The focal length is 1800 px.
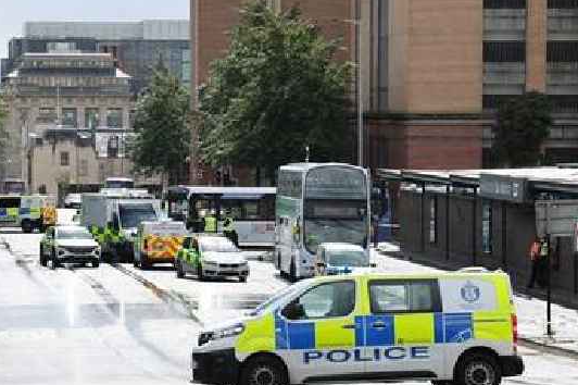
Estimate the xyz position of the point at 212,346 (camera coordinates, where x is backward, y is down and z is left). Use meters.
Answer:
(-24.00, 2.05, 1.02)

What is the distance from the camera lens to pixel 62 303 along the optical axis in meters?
48.7

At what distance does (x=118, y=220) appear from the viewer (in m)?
71.4

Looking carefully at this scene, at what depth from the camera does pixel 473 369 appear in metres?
24.1

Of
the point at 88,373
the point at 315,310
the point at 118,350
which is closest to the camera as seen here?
the point at 315,310

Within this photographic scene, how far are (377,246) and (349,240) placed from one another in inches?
916

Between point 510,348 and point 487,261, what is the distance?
34.9 metres

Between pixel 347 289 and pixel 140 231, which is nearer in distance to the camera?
pixel 347 289

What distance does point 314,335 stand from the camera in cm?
2375

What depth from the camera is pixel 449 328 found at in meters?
23.9

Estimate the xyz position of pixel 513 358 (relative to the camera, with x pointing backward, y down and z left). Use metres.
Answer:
(-24.16, 2.22, -3.01)

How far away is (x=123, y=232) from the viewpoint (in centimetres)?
7132

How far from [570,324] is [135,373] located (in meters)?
14.5

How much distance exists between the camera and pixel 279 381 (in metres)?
23.9

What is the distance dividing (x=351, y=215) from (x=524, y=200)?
24.4 feet

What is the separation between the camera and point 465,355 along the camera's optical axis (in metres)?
24.1

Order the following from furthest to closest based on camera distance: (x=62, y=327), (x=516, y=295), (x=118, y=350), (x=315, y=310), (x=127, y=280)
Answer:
(x=127, y=280), (x=516, y=295), (x=62, y=327), (x=118, y=350), (x=315, y=310)

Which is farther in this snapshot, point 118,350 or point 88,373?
point 118,350

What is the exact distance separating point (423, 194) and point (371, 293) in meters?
45.1

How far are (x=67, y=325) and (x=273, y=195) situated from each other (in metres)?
36.7

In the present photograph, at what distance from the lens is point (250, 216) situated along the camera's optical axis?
7861 centimetres

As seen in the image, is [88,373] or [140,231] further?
[140,231]

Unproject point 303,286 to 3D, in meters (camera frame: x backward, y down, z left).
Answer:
(-23.88, 1.25, -0.19)
